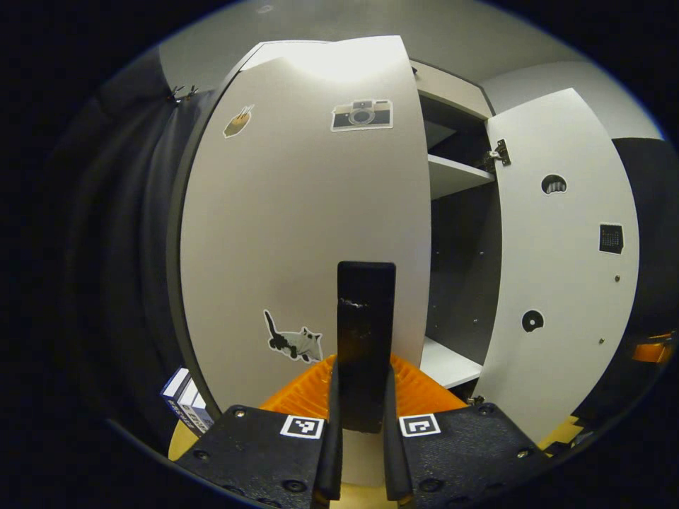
camera-to-point at (437, 217) distance - 0.536m
point-to-point distance the point at (421, 194)–the point at (358, 116) - 0.095m
farther target (the point at (421, 194), the point at (531, 158)) - the point at (531, 158)
the point at (247, 102) or the point at (334, 213) in front - the point at (334, 213)
dist the point at (531, 158) to the point at (334, 213) - 0.344m
3D dist the point at (437, 217) to the point at (392, 170) - 0.441m
